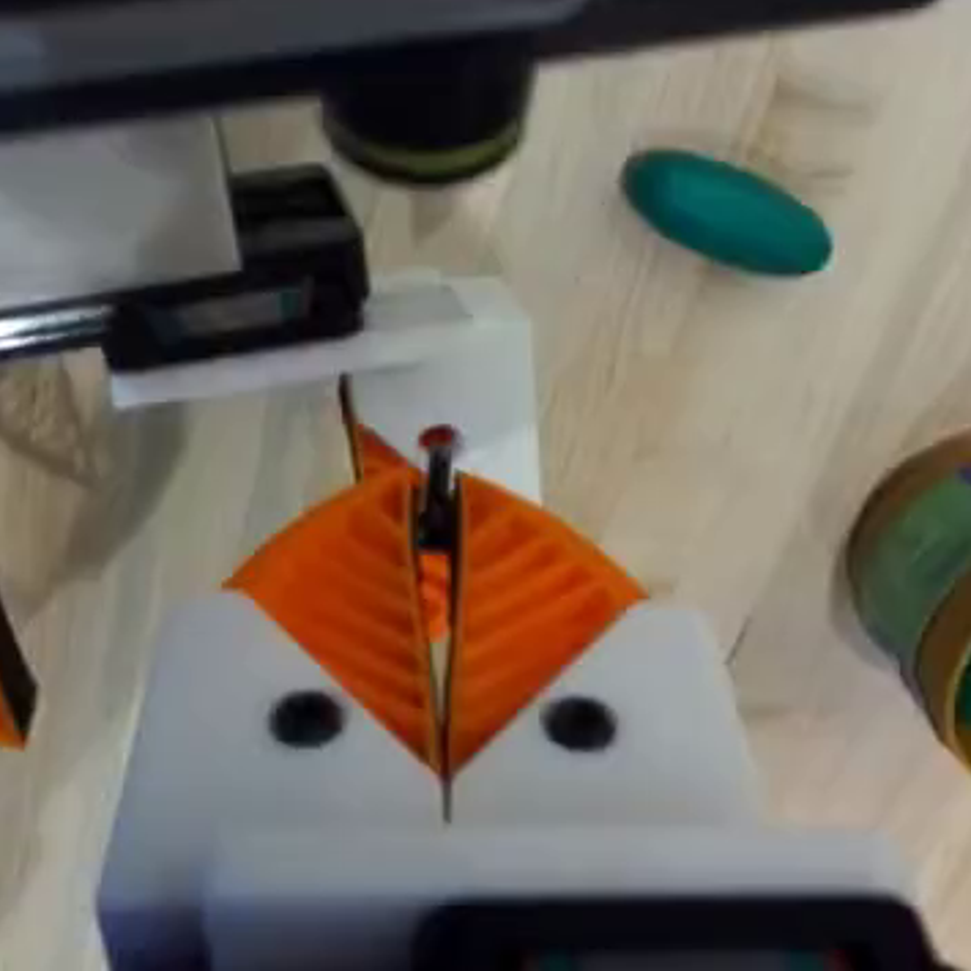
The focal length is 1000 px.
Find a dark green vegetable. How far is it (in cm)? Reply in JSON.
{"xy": [728, 211], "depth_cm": 37.2}
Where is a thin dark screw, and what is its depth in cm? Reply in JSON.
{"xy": [436, 521], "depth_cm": 18.8}
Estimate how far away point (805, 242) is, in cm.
38.1
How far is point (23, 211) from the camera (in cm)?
13.8
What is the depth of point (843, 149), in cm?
39.6
